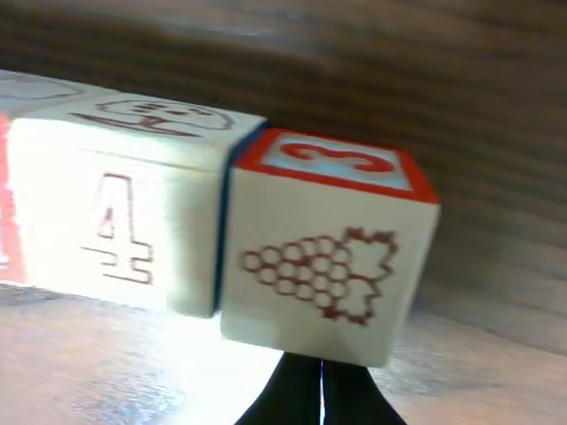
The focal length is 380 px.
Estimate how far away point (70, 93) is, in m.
0.068
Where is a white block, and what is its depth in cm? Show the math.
Position in the image: (334, 204)
Opposite edges: (227, 230), (422, 266)
Span in the image = √((422 − 227)² + (266 − 230)²) = 198 px
Real span ≈ 3.0 cm
Distance = focal length × real span ÷ span in the image = 380 × 3.0 ÷ 198 = 5.8 cm
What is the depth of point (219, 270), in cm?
6.1
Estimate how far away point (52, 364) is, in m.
0.109
